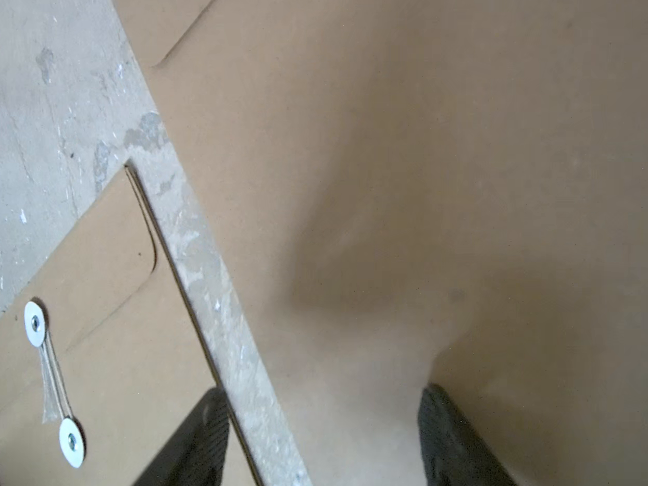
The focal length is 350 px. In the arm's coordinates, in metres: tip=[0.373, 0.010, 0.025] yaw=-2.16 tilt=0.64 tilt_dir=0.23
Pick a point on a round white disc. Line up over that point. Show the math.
Round white disc: pixel (34, 313)
Where the gripper would land: (347, 381)
Offset right in the image ≈ -0.200 m
Offset up in the image ≈ -0.014 m (measured parallel to the ground, though from here the point appears above the landing spot)
Image right, in the arm's axes = (cos(yaw), sin(yaw)) = (cos(-2.16), sin(-2.16)) = (-0.556, -0.831)
Image up, in the arm's axes = (-sin(yaw), cos(yaw)) = (0.831, -0.556)
Move = offset right × image right + offset up × image up = -0.200 × (-0.556, -0.831) + (-0.014) × (0.831, -0.556) = (0.100, 0.174) m
Goal = tip + move = (0.373, 0.010) + (0.100, 0.174) = (0.473, 0.184) m
Length of the move = √(0.100² + 0.174²) = 0.201 m
Lined up to begin with (within 0.02 m)? 0.201 ≥ 0.02, so no
